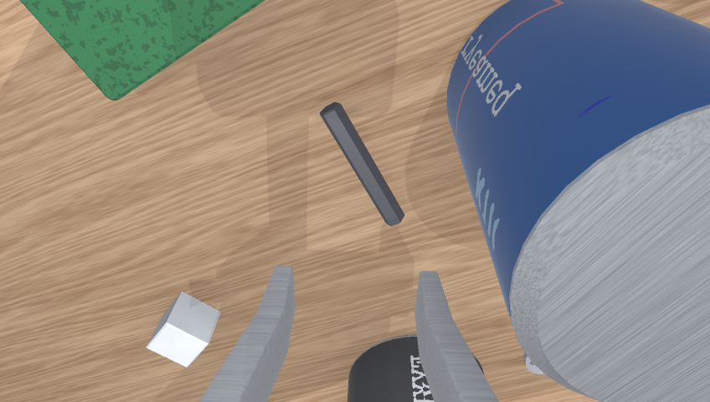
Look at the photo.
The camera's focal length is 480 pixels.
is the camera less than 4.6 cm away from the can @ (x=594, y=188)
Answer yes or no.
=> No
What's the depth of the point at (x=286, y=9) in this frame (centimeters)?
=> From the lens, the point at (x=286, y=9) is about 16.7 cm away.
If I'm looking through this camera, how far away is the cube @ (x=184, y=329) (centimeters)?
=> Looking through the camera, the cube @ (x=184, y=329) is about 22.6 cm away.
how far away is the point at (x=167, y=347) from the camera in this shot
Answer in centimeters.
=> The point at (x=167, y=347) is at a depth of 23.0 cm.
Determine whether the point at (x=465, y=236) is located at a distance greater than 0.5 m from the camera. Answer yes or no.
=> No
